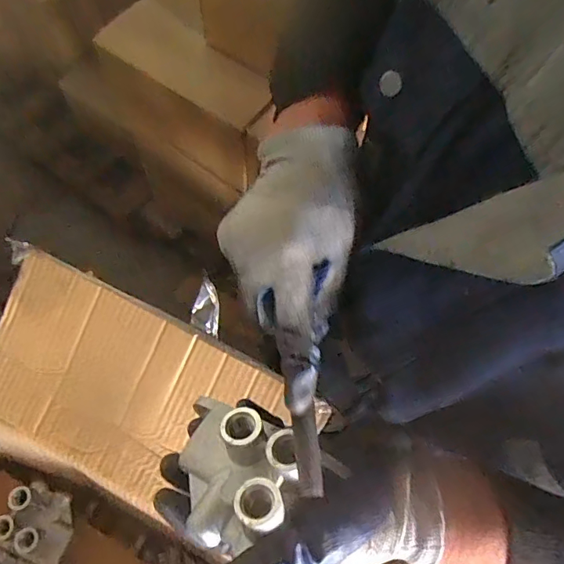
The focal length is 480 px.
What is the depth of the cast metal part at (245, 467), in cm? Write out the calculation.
Endpoints: (238, 404), (238, 556)
Actual span ≈ 9.8 cm
Span in the image = 556 − 404 = 152 px
Distance = focal length × actual span / span in the image = 480 × 9.8 / 152 = 30.9 cm
